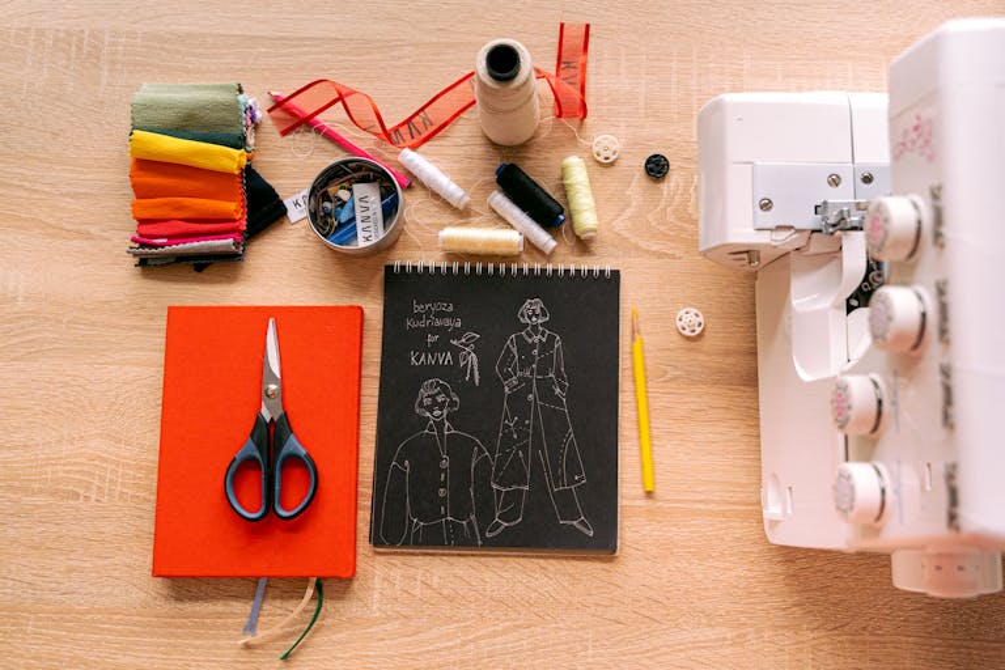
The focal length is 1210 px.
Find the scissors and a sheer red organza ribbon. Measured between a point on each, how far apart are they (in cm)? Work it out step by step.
Scissors: pixel (271, 446), depth ≈ 92.1 cm
Sheer red organza ribbon: pixel (439, 102), depth ≈ 95.8 cm
Difference in the image plane ≈ 29.8 cm
Depth difference = 95.8 - 92.1 = 3.7 cm
Total distance = sqrt(difference in the image plane^2 + depth difference^2) = sqrt(29.8^2 + 3.7^2) = 30.0 cm
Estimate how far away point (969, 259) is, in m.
0.678
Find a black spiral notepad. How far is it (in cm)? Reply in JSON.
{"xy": [499, 410], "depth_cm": 92.9}
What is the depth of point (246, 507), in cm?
91.9
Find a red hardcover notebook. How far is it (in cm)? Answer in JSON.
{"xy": [227, 424], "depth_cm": 93.1}
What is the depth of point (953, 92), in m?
0.682
